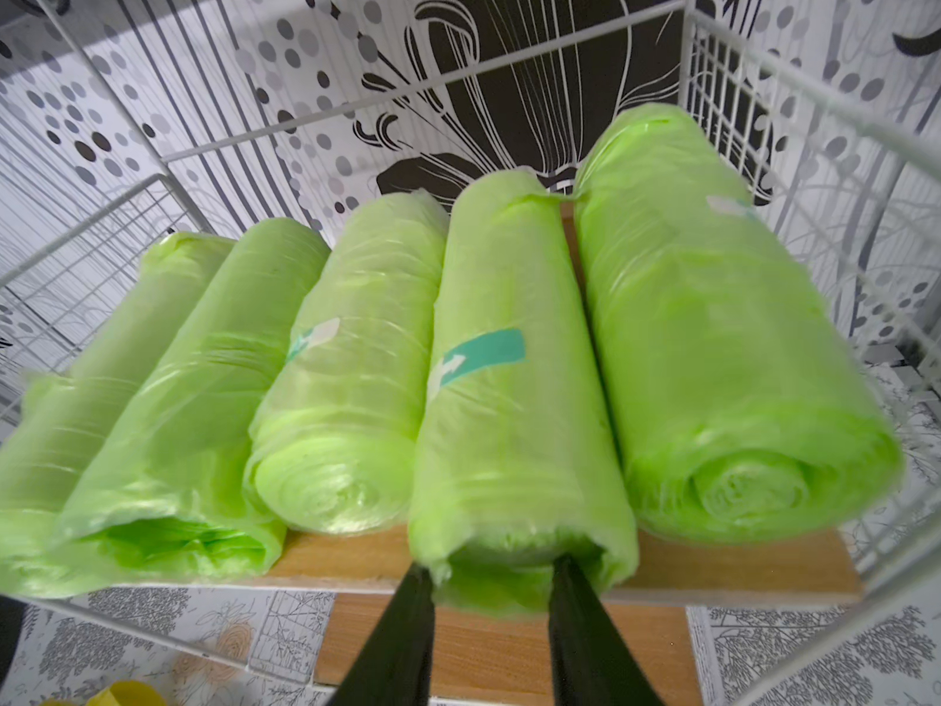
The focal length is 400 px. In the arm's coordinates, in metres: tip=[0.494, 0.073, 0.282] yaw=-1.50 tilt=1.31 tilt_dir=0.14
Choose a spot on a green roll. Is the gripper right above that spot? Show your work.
Green roll: at (506, 390)
Where the gripper would land: (494, 578)
Error right in the picture ~ 0.011 m
Error up in the picture ~ 0.020 m
Picture right, in the arm's axes = (cos(yaw), sin(yaw)) = (cos(-1.50), sin(-1.50)) = (0.071, -0.997)
Picture up, in the arm's axes = (-sin(yaw), cos(yaw)) = (0.997, 0.071)
Move = error right * picture right + error up * picture up = 0.011 * (0.071, -0.997) + 0.020 * (0.997, 0.071) = (0.021, -0.010) m
Target = tip + move = (0.494, 0.073) + (0.021, -0.010) = (0.515, 0.063) m
Distance to move = sqrt(0.021**2 + (-0.010)**2) = 0.023 m
Lined up (within 0.02 m)? 0.023 >= 0.02, so no
